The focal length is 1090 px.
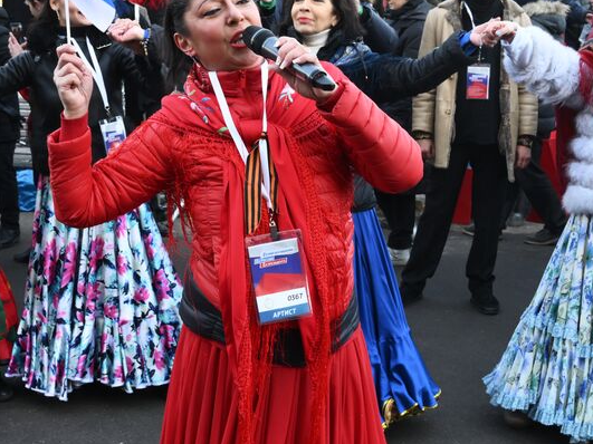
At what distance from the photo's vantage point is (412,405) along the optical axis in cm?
493

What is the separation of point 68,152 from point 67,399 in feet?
9.80

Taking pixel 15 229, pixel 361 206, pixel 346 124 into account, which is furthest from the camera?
pixel 15 229

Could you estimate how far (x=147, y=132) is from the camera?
9.36 feet

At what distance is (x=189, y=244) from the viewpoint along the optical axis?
298 centimetres

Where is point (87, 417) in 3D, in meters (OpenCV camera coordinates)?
(-1.01, 0.94, 5.16)

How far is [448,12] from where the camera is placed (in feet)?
22.0

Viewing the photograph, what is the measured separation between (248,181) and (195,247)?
0.85 feet

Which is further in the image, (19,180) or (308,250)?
(19,180)

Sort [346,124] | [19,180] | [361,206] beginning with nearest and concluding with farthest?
1. [346,124]
2. [361,206]
3. [19,180]

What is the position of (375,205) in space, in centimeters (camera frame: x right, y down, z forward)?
(36, -7, 494)

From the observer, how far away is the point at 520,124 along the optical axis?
7056 millimetres

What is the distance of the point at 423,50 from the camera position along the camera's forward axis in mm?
6913

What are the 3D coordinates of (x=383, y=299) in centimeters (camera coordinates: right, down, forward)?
(38, 35, 485)

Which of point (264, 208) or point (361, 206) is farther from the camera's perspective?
point (361, 206)

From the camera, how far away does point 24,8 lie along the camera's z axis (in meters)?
11.0

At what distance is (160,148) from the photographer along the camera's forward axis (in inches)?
112

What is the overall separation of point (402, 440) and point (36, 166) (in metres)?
2.63

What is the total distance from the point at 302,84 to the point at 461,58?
1912mm

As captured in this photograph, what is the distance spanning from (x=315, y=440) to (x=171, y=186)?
0.77 meters

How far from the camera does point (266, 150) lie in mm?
2717

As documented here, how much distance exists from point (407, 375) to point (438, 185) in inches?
94.7

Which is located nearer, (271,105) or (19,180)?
(271,105)
